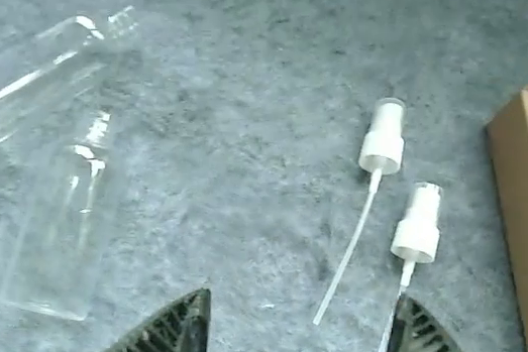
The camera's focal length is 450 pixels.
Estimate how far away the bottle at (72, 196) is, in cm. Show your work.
Real size: about 12.0 cm
Edge pixels: (40, 312), (97, 110)
Apparent size = sqrt((97 - 40)^2 + (312 - 110)^2) = 210 px
Distance from the camera = focal length * real size / apparent size = 450 * 12.0 / 210 = 25.7 cm
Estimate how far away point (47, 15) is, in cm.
28.8
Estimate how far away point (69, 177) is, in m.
0.26
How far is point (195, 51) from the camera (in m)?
0.28
